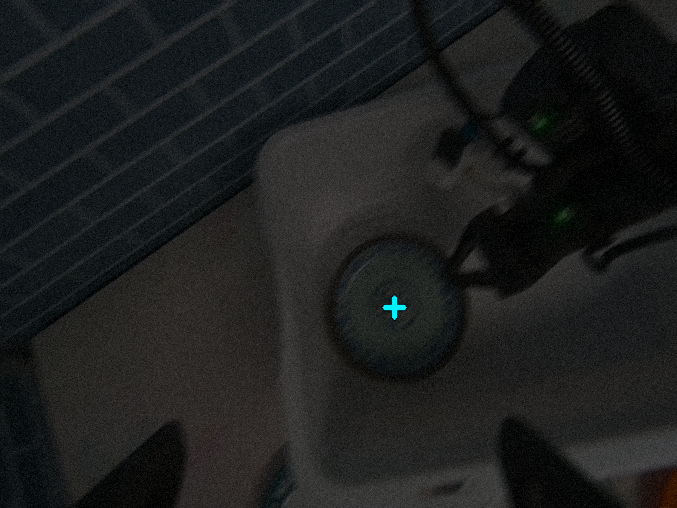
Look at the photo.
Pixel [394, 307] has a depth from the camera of 37.4 cm.
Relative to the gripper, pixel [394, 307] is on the right.
